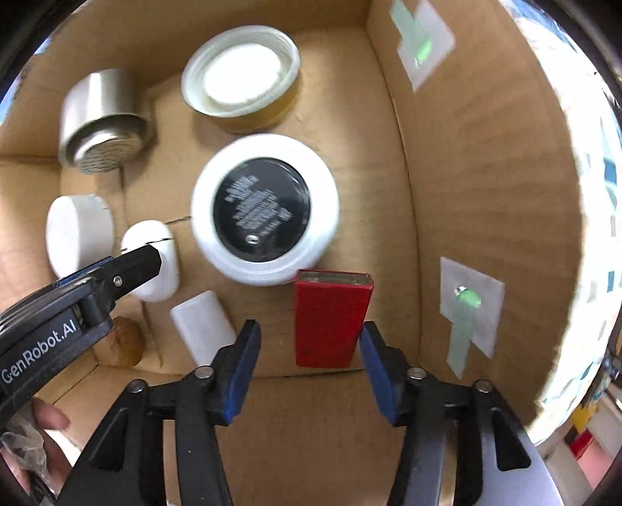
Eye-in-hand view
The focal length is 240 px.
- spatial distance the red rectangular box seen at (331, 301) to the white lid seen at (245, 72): 0.118 meters.
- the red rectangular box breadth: 0.030 meters.
